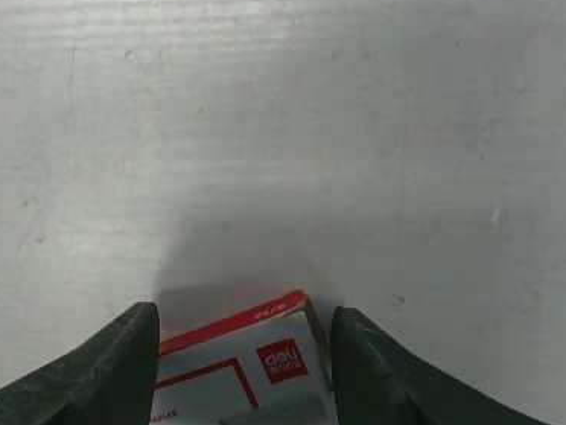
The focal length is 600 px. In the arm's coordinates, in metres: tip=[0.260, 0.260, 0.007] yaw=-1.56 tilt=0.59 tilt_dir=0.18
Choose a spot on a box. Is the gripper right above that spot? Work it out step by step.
Box: at (244, 396)
Where the gripper would land: (243, 318)
Gap right in the image ≈ 0.001 m
Gap up in the image ≈ -0.017 m
Image right, in the arm's axes = (cos(yaw), sin(yaw)) = (cos(-1.56), sin(-1.56)) = (0.011, -1.000)
Image up, in the arm's axes = (-sin(yaw), cos(yaw)) = (1.000, 0.011)
Move = gap right · image right + gap up · image up = 0.001 · (0.011, -1.000) + (-0.017) · (1.000, 0.011) = (-0.017, -0.001) m
New position = tip + move = (0.260, 0.260) + (-0.017, -0.001) = (0.243, 0.259) m
Distance to move = √((-0.017)² + (-0.001)²) = 0.017 m
Lined up (within 0.02 m)? 0.017 < 0.02, so yes
